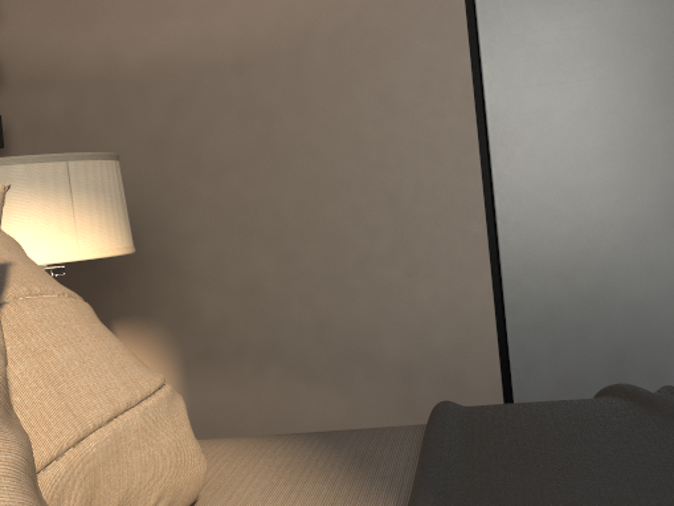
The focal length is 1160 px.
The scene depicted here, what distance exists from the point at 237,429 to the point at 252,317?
13.6 inches

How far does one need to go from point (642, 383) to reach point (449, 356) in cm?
59

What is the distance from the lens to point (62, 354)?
111 centimetres

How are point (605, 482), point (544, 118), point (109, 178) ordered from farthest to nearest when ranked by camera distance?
point (544, 118) → point (109, 178) → point (605, 482)

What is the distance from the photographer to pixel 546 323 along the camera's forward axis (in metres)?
3.50

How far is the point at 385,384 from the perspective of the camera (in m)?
3.53

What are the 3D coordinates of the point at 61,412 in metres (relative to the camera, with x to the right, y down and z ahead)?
(-0.24, 0.14, 1.05)

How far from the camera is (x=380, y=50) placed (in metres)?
3.48

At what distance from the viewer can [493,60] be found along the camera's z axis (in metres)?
3.48

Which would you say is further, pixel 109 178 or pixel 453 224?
pixel 453 224

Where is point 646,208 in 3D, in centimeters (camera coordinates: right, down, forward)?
(93, -13, 343)

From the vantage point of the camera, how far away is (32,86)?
3647mm

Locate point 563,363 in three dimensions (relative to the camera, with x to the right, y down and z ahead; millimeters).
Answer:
(684, 334, 3502)

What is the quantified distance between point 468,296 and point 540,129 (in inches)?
21.6

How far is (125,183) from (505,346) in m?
1.26

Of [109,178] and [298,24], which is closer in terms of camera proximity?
[109,178]

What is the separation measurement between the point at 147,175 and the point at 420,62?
35.5 inches

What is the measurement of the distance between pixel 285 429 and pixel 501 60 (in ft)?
4.25

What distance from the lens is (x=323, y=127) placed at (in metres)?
3.52

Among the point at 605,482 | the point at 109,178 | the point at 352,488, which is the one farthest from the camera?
the point at 109,178

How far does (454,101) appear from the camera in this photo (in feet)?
11.3

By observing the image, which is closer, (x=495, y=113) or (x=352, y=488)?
(x=352, y=488)

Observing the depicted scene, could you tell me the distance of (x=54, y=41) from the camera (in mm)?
3628
